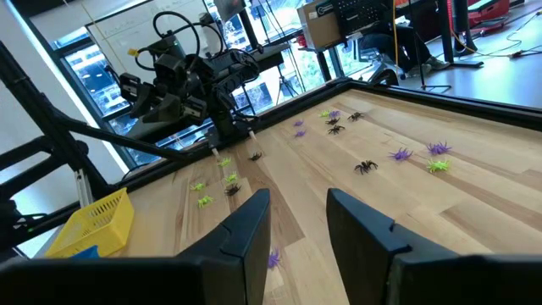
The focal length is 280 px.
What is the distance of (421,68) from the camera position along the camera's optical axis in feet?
9.833

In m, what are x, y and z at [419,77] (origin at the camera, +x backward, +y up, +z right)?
(-3.026, 0.831, 1.596)

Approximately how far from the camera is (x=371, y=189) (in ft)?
1.212

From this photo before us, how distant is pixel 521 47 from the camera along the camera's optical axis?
2762 mm

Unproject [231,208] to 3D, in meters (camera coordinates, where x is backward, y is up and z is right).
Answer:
(-0.459, -0.094, -0.074)

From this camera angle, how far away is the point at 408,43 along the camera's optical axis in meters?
3.009

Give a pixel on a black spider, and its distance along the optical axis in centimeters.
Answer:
(364, 166), 42.1 centimeters

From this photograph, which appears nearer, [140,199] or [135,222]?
[135,222]

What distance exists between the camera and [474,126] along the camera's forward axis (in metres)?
0.403

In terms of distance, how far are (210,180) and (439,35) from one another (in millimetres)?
3562

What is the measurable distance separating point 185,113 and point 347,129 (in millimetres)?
339

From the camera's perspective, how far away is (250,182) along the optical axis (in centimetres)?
51.5

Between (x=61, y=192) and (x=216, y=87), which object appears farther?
(x=61, y=192)

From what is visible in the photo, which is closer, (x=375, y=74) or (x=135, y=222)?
(x=135, y=222)

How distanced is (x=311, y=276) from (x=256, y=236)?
0.243 metres

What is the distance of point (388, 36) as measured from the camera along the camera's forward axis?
2731 millimetres

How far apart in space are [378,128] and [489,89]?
244.7 centimetres

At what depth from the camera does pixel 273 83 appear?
10.943 feet
